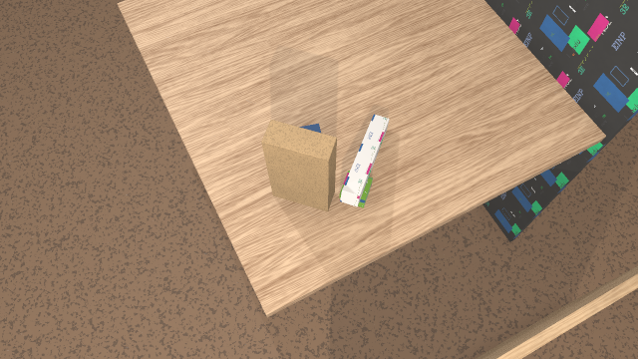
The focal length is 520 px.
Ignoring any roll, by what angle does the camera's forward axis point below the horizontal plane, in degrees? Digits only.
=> 64
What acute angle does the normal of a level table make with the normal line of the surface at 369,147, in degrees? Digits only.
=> 14
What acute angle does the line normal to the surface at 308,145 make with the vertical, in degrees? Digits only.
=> 0
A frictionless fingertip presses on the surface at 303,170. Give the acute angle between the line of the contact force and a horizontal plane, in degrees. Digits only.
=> 0
